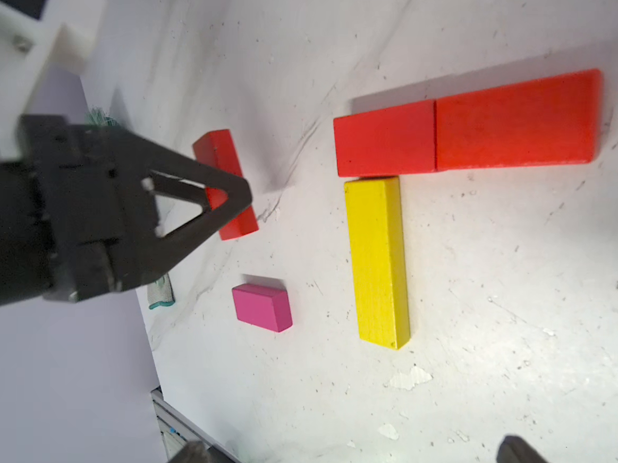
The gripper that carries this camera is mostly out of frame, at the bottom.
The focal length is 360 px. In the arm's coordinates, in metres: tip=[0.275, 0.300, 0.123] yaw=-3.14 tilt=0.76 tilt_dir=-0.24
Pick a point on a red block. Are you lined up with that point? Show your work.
Red block: pixel (532, 123)
Where the gripper would land if lowered vertically: (505, 317)
Offset right in the picture: about 0.005 m
Offset up in the picture: about 0.081 m
Picture right, in the arm's axes = (cos(yaw), sin(yaw)) = (cos(-3.14), sin(-3.14)) = (-1.000, -0.002)
Picture up, in the arm's axes = (-sin(yaw), cos(yaw)) = (0.002, -1.000)
Move = offset right * picture right + offset up * picture up = 0.005 * (-1.000, -0.002) + 0.081 * (0.002, -1.000) = (-0.005, -0.081) m
Goal = tip + move = (0.275, 0.300) + (-0.005, -0.081) = (0.270, 0.219) m
Distance to move = sqrt((-0.005)^2 + (-0.081)^2) = 0.081 m
Lined up (within 0.02 m)? 0.081 >= 0.02, so no
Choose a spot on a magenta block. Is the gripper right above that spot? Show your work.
Magenta block: pixel (262, 305)
Where the gripper would land if lowered vertically: (505, 317)
Offset right in the picture: about -0.178 m
Offset up in the picture: about -0.044 m, ignoring height (the point only appears above the landing spot because of the viewpoint)
Picture right, in the arm's axes = (cos(yaw), sin(yaw)) = (cos(-3.14), sin(-3.14)) = (-1.000, -0.002)
Picture up, in the arm's axes = (-sin(yaw), cos(yaw)) = (0.002, -1.000)
Move = offset right * picture right + offset up * picture up = -0.178 * (-1.000, -0.002) + (-0.044) * (0.002, -1.000) = (0.178, 0.044) m
Goal = tip + move = (0.275, 0.300) + (0.178, 0.044) = (0.453, 0.344) m
Distance to move = sqrt(0.178^2 + 0.044^2) = 0.183 m
Lined up (within 0.02 m)? 0.183 >= 0.02, so no
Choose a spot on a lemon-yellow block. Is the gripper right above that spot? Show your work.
Lemon-yellow block: pixel (372, 196)
Where the gripper would land if lowered vertically: (505, 317)
Offset right in the picture: about -0.069 m
Offset up in the picture: about 0.048 m
Picture right, in the arm's axes = (cos(yaw), sin(yaw)) = (cos(-3.14), sin(-3.14)) = (-1.000, -0.002)
Picture up, in the arm's axes = (-sin(yaw), cos(yaw)) = (0.002, -1.000)
Move = offset right * picture right + offset up * picture up = -0.069 * (-1.000, -0.002) + 0.048 * (0.002, -1.000) = (0.069, -0.048) m
Goal = tip + move = (0.275, 0.300) + (0.069, -0.048) = (0.344, 0.252) m
Distance to move = sqrt(0.069^2 + (-0.048)^2) = 0.084 m
Lined up (within 0.02 m)? 0.084 >= 0.02, so no
